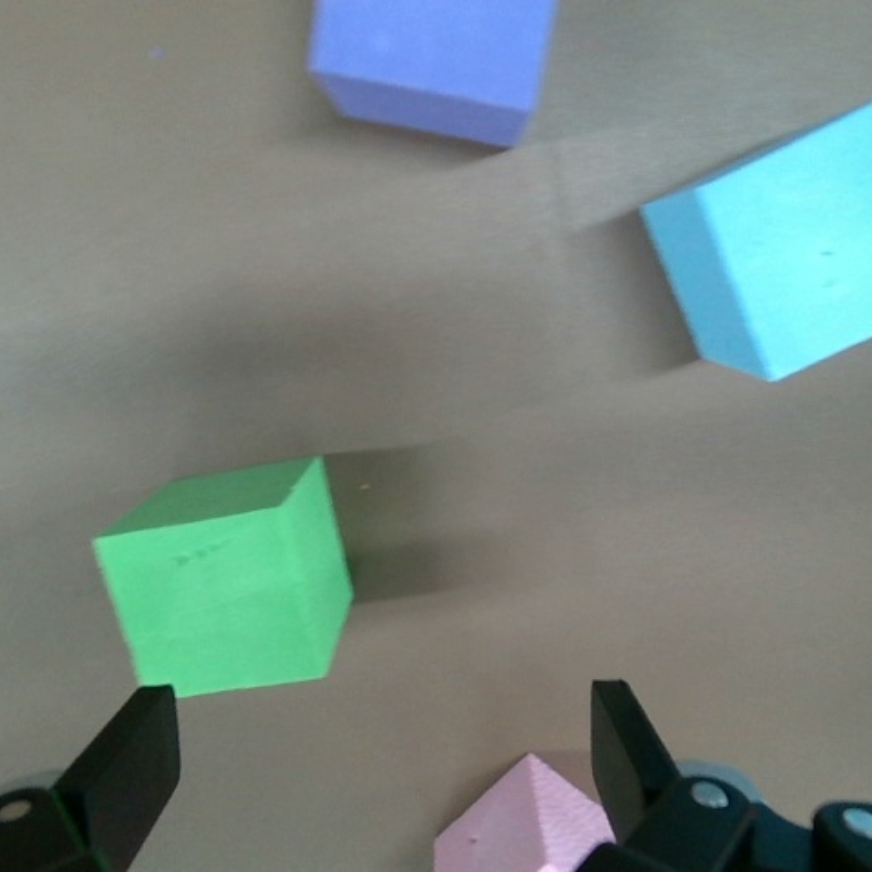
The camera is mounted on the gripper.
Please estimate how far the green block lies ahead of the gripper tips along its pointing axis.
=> About 6.3 centimetres.
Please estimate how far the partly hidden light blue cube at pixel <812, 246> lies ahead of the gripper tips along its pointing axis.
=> About 4.2 centimetres.
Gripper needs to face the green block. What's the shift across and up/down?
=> Left 5.4 centimetres, then up 0.7 centimetres.
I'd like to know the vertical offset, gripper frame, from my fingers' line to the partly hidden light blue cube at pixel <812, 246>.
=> Up 10.9 centimetres.
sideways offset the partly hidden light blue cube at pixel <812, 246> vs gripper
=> Right 11.7 centimetres.
